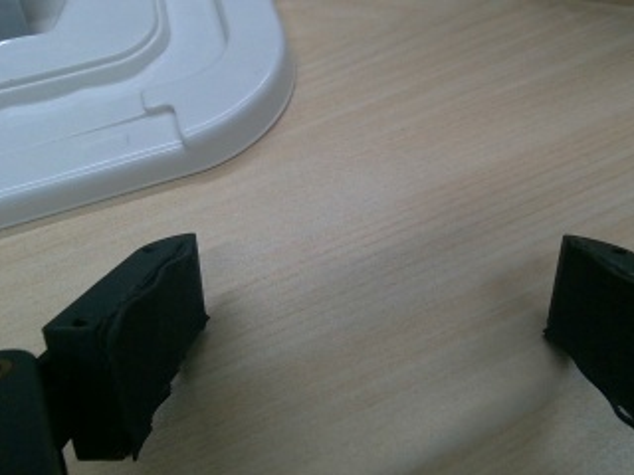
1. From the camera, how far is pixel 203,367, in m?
0.103
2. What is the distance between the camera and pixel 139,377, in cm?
7.0
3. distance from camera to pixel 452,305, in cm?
10.7
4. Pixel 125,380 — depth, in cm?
6.6
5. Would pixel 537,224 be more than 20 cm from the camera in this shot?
nope
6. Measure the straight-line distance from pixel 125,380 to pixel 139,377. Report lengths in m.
0.004
